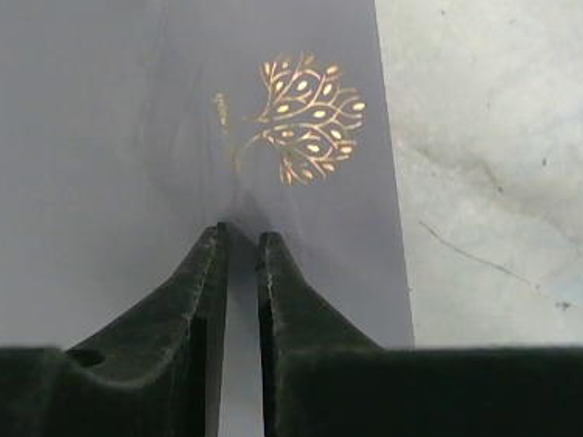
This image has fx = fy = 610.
Depth reading at point (39, 27)? (Unit: centimeters) Digits only.
Answer: 13.5
Depth reading at point (69, 244)? (Unit: centimeters) Digits only.
Answer: 15.3
Depth reading at point (160, 39)? (Unit: centimeters) Digits only.
Answer: 13.8
Depth reading at point (478, 341)? (Unit: centimeters) Digits only.
Answer: 17.0
Depth reading at point (305, 47)? (Unit: centimeters) Digits only.
Answer: 14.1
Depth reading at point (510, 162)? (Unit: centimeters) Digits only.
Answer: 15.4
